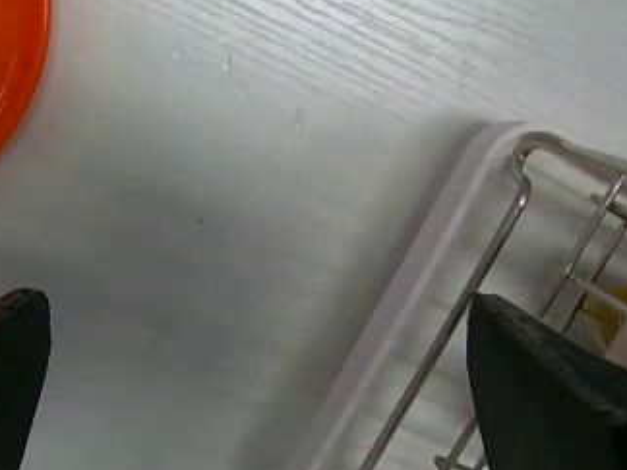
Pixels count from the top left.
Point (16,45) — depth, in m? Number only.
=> 0.24
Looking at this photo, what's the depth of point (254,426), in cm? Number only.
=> 30
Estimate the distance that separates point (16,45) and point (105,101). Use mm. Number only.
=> 34
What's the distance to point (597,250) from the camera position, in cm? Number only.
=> 31
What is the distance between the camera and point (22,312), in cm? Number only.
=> 13
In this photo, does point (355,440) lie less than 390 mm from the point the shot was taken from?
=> Yes
